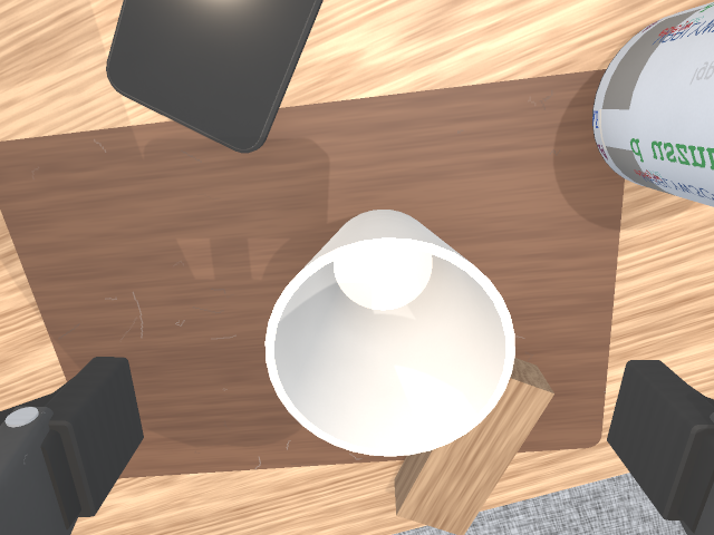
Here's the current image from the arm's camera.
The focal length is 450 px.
Query: Estimate the distance between the camera and the surface at (x=635, y=83). In inches, please. A rough figure will do.
Result: The depth is 7 inches.
Query: how far between the cup at (x=389, y=340) and the block at (x=472, y=459)
In inches, please. A rough figure will do.
Result: Best guess: 3 inches.
Query: distance the surface at (x=64, y=304) and the surface at (x=368, y=211)
In inches, please. A rough figure will do.
Result: Roughly 7 inches.
Query: Estimate the real-world distance between the surface at (x=76, y=237) and the surface at (x=271, y=159). In inches, please. A rough figure will do.
Result: Around 4 inches.
